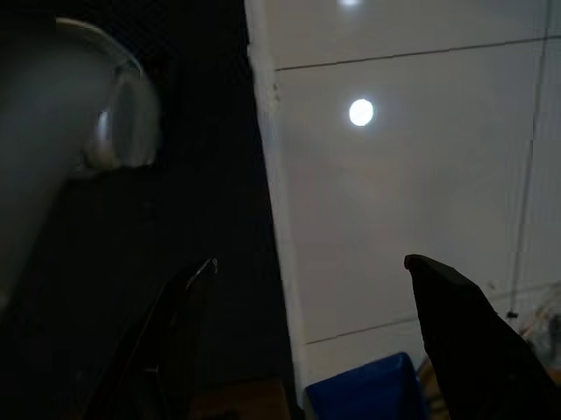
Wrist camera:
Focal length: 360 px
How much extra depth does point x=302, y=375 have over point x=328, y=182, in centimetres? A rough figure will do. -> 13
Given 100cm, is the black mat at x=176, y=219 nearer the camera than that? -> yes
What distance separates point x=272, y=106 from the camera, in centimetres? A rough figure will do. -> 61
Can you tell how far point x=330, y=156 is from the camera, in centimetres? A rough figure will do. -> 66
please estimate depth for point x=235, y=153
(Unit: centimetres) A rough figure will do. -> 62
depth from camera for point x=136, y=202
(Unit: centimetres) A rough figure will do. -> 62
What's the depth of point x=193, y=52 in this frame, in centimetres? A rough figure will do. -> 56
